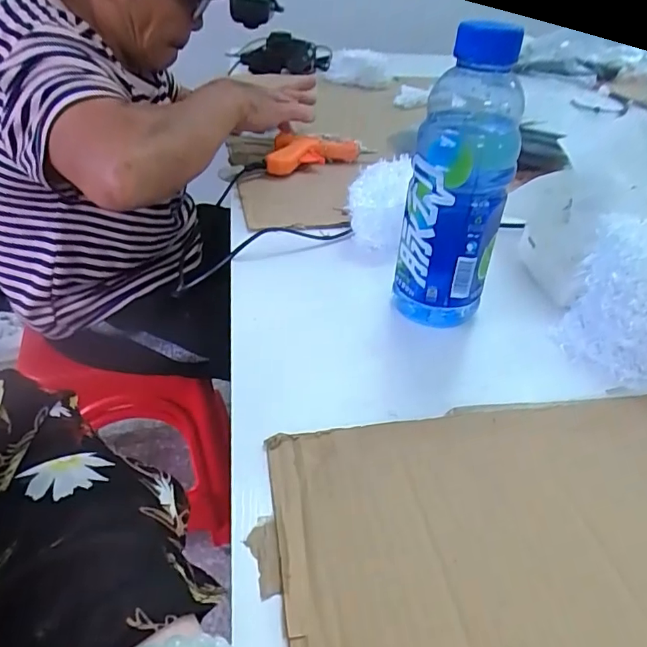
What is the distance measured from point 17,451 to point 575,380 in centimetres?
37.4

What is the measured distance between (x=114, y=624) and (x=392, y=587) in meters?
0.122

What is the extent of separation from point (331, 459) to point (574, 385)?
0.721 feet

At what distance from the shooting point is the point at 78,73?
547 millimetres

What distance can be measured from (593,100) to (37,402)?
1.467m

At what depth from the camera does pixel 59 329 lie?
0.741 m

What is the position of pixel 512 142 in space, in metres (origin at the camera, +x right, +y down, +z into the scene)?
(0.128, -0.123, 0.353)

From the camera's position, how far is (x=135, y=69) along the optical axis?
0.751 m

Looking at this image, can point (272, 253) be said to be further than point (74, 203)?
No

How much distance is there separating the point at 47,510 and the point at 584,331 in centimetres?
37.4

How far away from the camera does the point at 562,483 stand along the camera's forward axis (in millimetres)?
294

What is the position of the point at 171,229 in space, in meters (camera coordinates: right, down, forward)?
(-0.224, -0.138, 0.762)

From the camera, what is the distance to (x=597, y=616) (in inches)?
9.40

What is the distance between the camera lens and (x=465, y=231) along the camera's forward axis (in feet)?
1.209

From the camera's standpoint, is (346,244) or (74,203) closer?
(346,244)

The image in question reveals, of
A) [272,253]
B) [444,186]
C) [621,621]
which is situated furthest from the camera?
[272,253]

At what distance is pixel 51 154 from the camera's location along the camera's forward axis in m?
0.529

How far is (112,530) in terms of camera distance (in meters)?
0.223

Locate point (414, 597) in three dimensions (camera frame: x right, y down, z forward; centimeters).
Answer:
(4.2, 12.7, 24.0)

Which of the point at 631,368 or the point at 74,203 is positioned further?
the point at 74,203

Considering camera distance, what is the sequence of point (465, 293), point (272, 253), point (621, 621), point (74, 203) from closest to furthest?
point (621, 621)
point (465, 293)
point (272, 253)
point (74, 203)

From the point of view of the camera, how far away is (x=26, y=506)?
0.217 metres

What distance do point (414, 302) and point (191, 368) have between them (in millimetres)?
473
